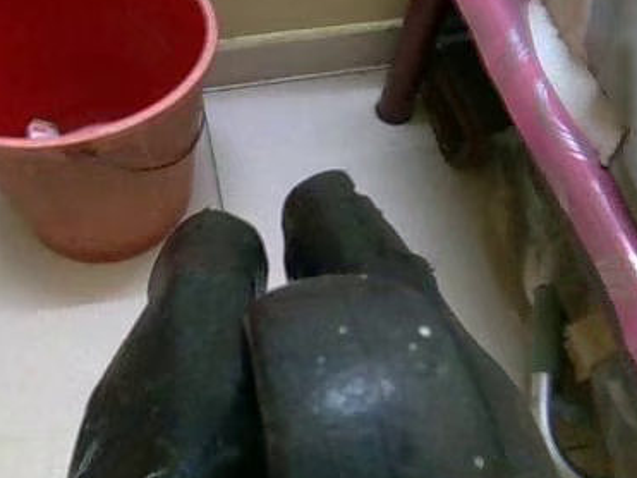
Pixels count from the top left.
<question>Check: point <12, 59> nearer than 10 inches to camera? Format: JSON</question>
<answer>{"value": false}</answer>
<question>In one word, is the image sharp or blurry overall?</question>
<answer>Blurry</answer>
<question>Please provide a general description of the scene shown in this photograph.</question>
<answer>The photograph looks down at a pale tiled floor, with dark, rounded gripper fingers extending from the bottom edge. A reddish bucket stands at the upper left, and a shiny pink edge runs diagonally down the right side. A dark brown leg stands near the wall at the top, and assorted items are partly visible at the right.</answer>
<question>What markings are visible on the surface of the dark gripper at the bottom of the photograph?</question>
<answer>Small, pale specks</answer>
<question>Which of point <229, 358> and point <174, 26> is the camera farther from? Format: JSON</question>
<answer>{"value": "point <174, 26>"}</answer>
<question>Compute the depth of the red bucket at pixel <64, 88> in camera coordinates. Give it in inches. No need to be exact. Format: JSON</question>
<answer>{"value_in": 32}</answer>
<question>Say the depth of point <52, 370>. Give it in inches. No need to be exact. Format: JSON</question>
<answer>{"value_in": 29}</answer>
